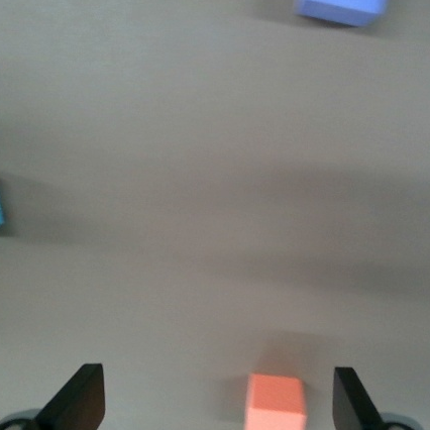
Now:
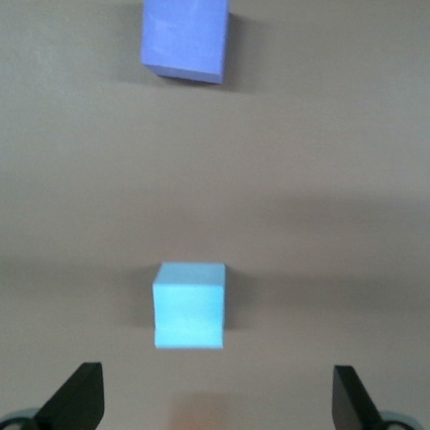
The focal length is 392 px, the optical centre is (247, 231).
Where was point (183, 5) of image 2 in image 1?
out of view
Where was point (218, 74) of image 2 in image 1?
[376, 13]
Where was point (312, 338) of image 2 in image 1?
[409, 290]
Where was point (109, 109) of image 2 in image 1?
[244, 47]
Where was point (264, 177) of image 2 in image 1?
[388, 126]
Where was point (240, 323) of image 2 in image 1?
[343, 270]
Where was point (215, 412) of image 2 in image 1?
[306, 352]
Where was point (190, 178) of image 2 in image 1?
[314, 122]
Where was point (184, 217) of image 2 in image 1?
[303, 161]
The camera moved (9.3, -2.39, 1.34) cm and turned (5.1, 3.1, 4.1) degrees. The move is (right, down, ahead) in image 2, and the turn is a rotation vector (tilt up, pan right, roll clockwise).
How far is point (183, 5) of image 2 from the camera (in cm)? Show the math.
Match in image 1: out of view, so can't triangulate
Estimated depth ≈ 28.4 cm
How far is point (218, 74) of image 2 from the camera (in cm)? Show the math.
Match in image 1: (376, 13)
Lens distortion: small
Corrected for the turn = (376, 13) rotated by (-5.1, -3.1, -4.1) degrees = (334, 52)
Parallax in x = 334 − 218 = 116 px
Pixels from centre = 334 − 247 = 87 px
Depth = (focal length × move right − pixels from centre × move ahead) ÷ parallax = (392 × 9.3 − 87 × 1.34) ÷ 116 = (3645.6 − 116.58) ÷ 116 = 3529.02 ÷ 116 = 30.4 cm
